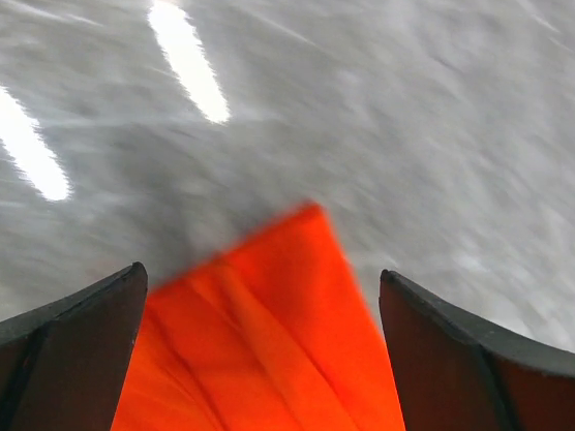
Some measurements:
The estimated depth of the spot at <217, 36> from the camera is 0.195 metres.
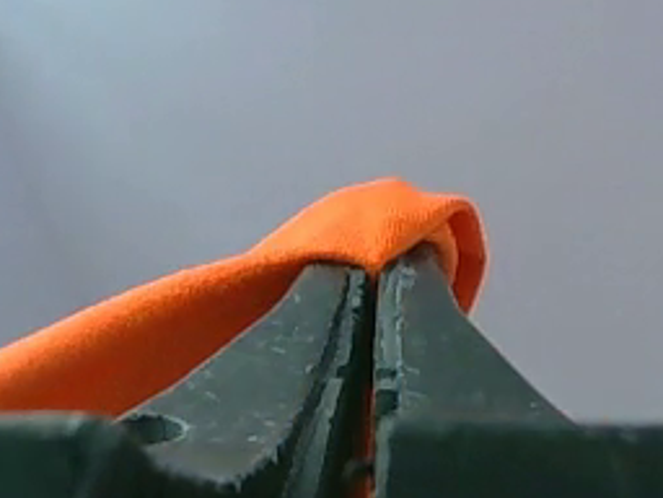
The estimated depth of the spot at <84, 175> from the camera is 1.056 metres.
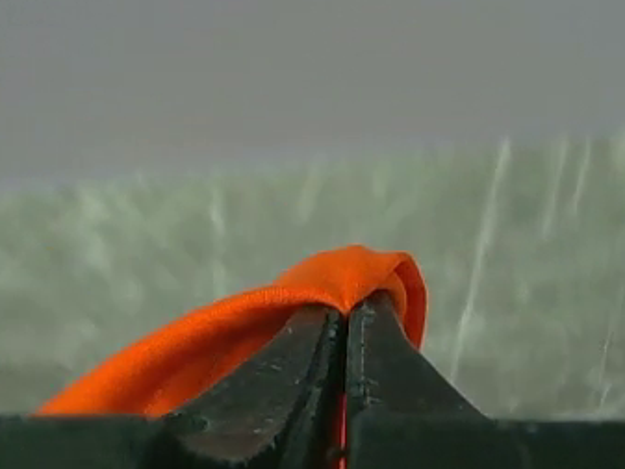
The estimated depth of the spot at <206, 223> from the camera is 0.634 metres.
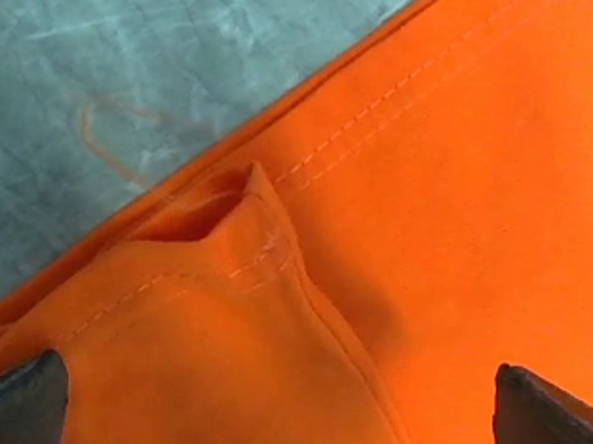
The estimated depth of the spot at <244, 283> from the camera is 0.169 metres.
